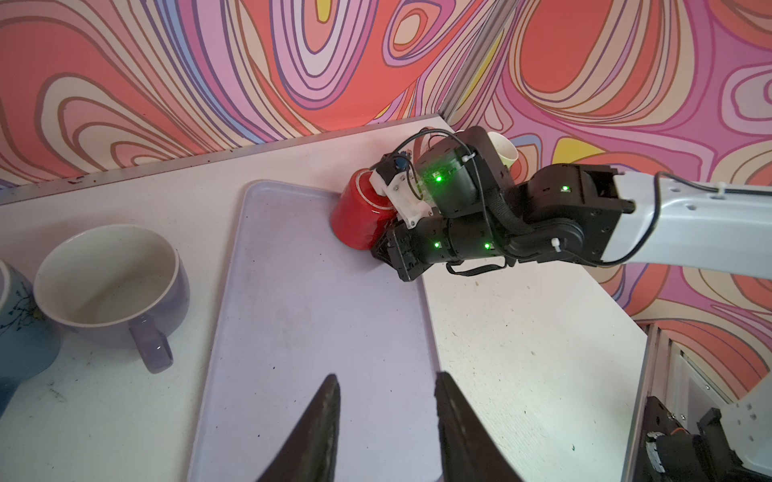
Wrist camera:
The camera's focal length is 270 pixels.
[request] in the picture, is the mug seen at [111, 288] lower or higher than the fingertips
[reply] higher
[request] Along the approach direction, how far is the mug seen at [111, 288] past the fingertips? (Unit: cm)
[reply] 16
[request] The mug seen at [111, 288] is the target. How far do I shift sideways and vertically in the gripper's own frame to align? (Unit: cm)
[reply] 28 left / 8 down
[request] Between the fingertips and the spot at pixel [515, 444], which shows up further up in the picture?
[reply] the fingertips
